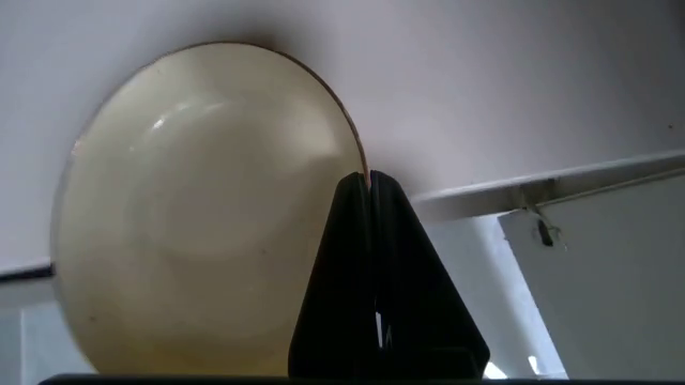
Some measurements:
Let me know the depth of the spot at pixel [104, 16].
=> Roughly 20.7 centimeters
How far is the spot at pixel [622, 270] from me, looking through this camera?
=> Roughly 28.9 centimeters
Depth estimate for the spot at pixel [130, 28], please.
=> Roughly 20.4 centimeters
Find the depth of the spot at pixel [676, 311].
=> Roughly 24.9 centimeters
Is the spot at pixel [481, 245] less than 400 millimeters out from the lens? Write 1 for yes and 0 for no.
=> 0
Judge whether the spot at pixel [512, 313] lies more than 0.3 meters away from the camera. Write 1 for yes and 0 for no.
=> 1
